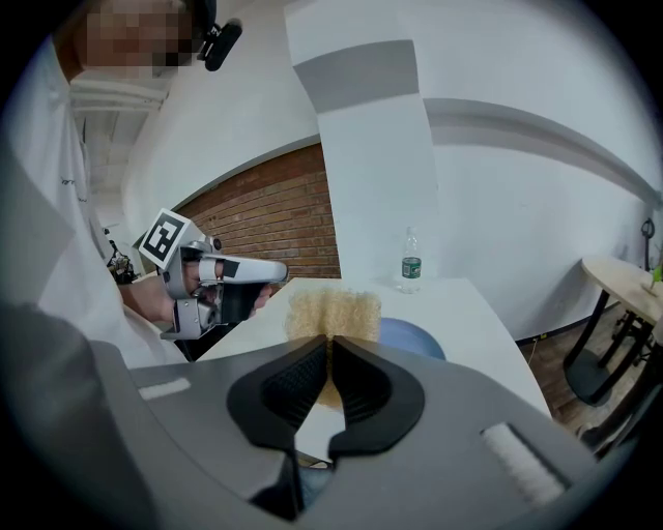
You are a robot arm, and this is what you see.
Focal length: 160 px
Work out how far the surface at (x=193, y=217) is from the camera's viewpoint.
123.8 cm
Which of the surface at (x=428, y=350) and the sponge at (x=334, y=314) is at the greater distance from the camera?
the surface at (x=428, y=350)
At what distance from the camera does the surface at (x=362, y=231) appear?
61.1 cm
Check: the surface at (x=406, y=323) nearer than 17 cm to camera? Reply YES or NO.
NO
